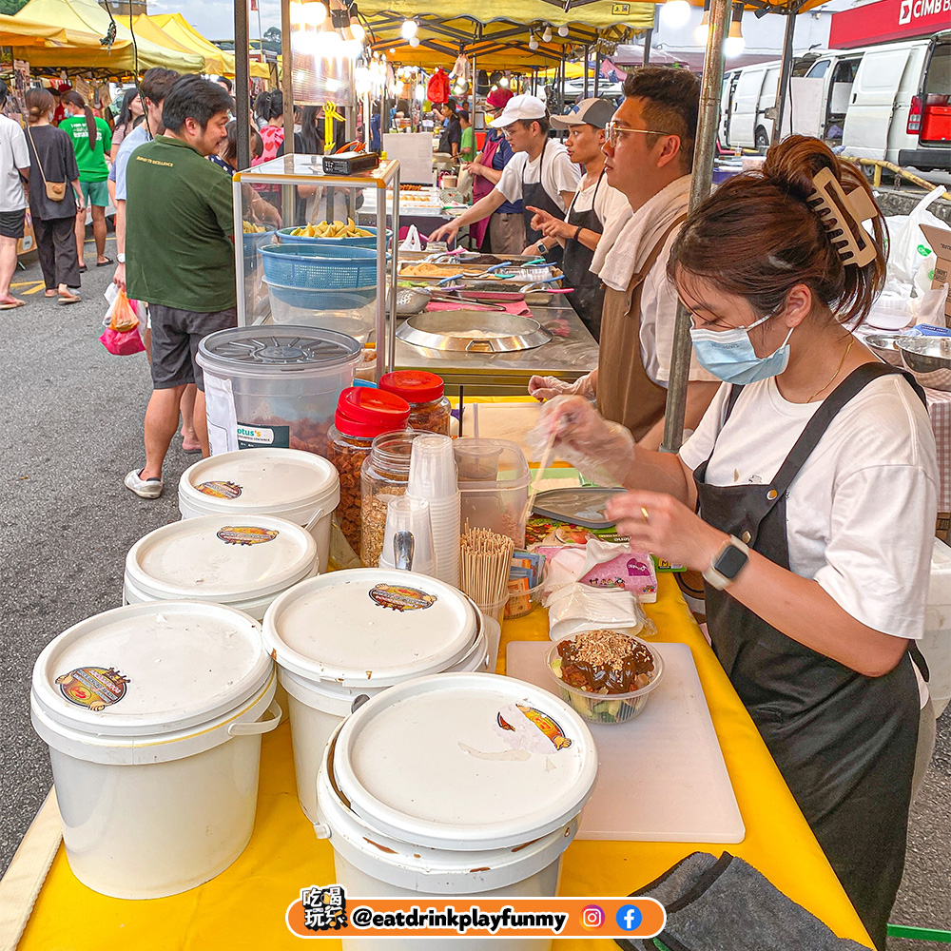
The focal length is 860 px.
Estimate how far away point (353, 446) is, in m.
1.917
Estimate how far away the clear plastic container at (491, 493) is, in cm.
189.3
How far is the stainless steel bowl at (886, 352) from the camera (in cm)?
398.0
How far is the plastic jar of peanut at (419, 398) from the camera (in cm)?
217.0
